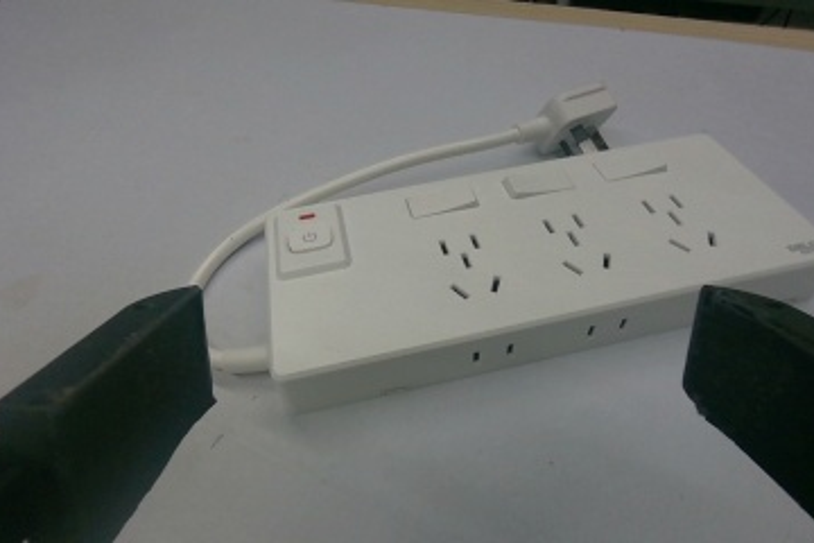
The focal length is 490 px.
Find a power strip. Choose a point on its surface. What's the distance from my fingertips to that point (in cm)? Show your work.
Where the fingertips would meet: at (438, 299), depth ≈ 11.2 cm
Power strip: at (457, 277), depth ≈ 18.5 cm
Ahead = object depth - fingertip depth = 18.5 - 11.2 = 7.3 cm
Right of the fingertips ≈ 1.3 cm
Down from the fingertips ≈ -0.4 cm
Total distance = sqrt(ahead^2 + right^2 + down^2) = sqrt(7.3^2 + 1.3^2 + (-0.4)^2) = 7.4 cm
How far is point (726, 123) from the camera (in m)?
0.28
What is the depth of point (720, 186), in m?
0.21
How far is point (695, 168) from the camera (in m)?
0.22
